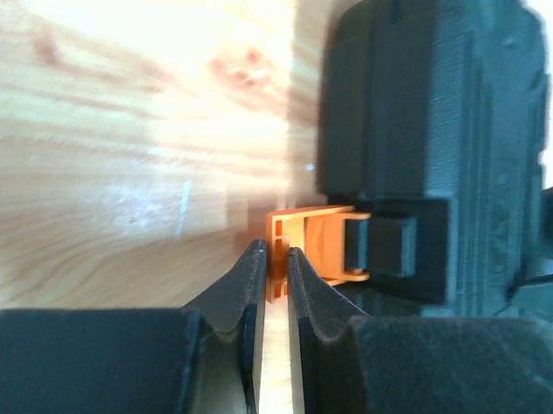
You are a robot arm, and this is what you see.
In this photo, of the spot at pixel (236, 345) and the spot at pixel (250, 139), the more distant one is the spot at pixel (250, 139).
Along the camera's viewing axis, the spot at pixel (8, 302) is 10.5 cm out.
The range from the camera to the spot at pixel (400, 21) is 15.4 cm.
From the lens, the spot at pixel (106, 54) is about 11.9 cm away.
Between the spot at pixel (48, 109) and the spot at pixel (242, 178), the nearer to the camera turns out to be the spot at pixel (48, 109).
